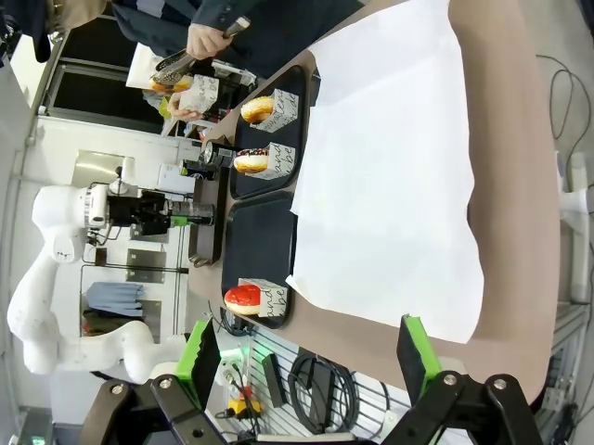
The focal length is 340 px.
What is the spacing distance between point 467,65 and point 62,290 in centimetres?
369.1

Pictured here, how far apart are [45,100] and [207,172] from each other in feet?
11.12

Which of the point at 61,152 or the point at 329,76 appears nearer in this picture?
the point at 329,76

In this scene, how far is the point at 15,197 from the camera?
2.55m

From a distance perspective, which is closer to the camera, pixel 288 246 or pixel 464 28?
pixel 464 28

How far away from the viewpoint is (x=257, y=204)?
29.66 inches

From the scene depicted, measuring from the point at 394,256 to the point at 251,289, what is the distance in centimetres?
31.2

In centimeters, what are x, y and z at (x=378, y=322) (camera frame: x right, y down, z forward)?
(10.5, 12.1, 41.9)

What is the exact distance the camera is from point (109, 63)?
322.0 centimetres

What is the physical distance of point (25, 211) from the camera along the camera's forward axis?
2.64 metres

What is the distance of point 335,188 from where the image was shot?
19.12 inches

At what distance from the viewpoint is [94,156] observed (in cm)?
305.9

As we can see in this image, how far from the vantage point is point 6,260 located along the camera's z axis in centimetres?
247.6

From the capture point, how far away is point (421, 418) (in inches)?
2.88

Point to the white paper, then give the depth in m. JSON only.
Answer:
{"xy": [389, 176], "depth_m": 0.407}

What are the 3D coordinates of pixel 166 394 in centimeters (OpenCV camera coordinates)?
(-3.9, 5.0, 8.7)

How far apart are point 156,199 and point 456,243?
612 mm

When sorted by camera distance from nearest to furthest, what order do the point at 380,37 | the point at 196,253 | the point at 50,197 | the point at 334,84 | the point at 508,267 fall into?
the point at 508,267 → the point at 380,37 → the point at 334,84 → the point at 50,197 → the point at 196,253
